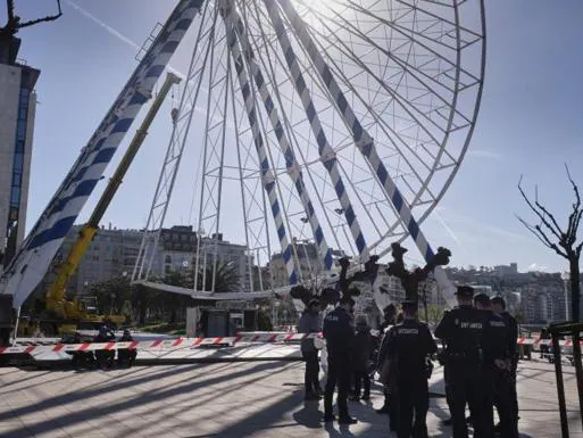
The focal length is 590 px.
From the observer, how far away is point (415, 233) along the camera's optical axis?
66.1 feet

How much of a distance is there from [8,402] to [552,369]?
53.3 feet

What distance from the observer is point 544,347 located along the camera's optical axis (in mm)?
24869

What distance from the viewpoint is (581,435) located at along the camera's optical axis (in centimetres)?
860

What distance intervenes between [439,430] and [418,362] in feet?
6.68

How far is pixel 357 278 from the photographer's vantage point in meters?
19.8

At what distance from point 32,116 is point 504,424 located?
200 ft

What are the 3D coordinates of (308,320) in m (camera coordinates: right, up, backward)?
(0.35, -2.08, -12.06)

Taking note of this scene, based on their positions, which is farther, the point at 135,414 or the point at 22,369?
the point at 22,369

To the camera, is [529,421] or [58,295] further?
[58,295]

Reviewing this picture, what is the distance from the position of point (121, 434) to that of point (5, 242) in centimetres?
4719

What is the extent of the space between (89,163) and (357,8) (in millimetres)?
12261

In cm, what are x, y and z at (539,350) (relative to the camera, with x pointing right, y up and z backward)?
(1196, -637, -2873)

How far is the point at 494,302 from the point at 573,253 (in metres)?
17.0

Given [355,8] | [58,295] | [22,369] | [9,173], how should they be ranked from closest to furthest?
1. [22,369]
2. [355,8]
3. [58,295]
4. [9,173]

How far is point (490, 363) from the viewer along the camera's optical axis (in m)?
7.46

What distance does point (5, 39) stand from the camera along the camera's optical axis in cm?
557

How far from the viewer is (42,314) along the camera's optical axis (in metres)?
37.8

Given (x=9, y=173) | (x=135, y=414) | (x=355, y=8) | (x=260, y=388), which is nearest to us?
(x=135, y=414)

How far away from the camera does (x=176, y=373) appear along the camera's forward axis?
16.4m

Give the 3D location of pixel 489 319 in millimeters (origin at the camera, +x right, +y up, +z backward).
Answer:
(2526, -1279, -7581)

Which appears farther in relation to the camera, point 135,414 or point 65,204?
point 65,204

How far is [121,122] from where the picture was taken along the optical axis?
2410 centimetres
